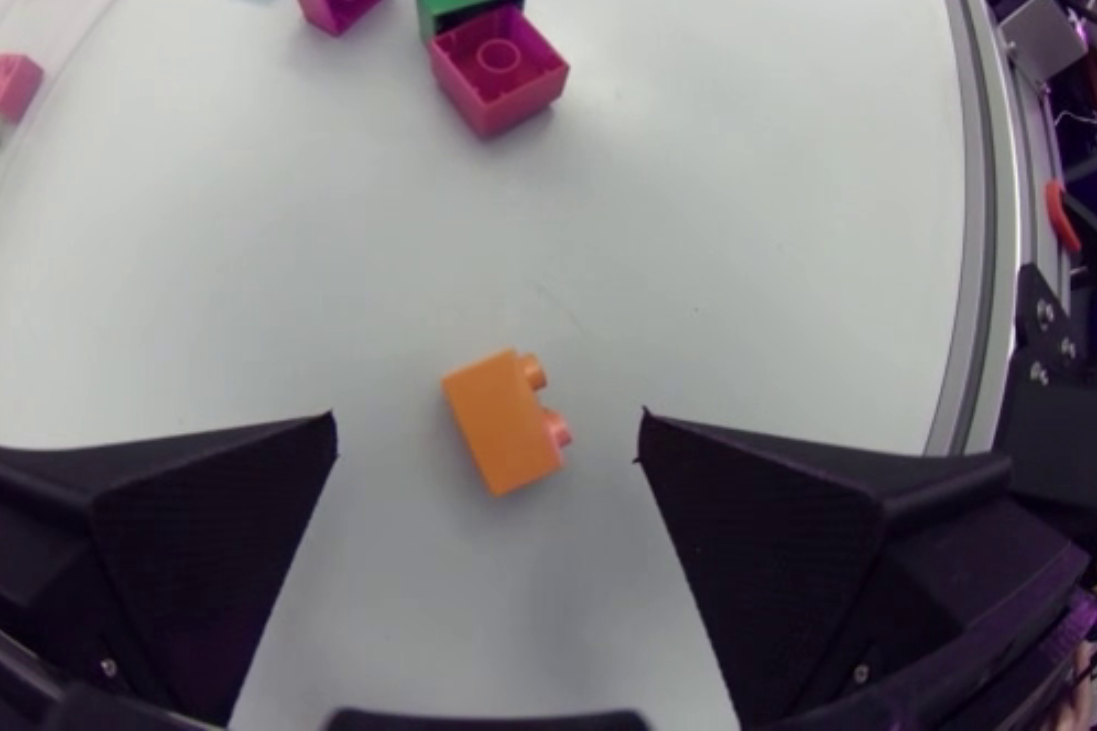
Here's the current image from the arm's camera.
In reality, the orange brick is 2.0 centimeters wide.
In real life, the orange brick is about 3.2 centimeters long.
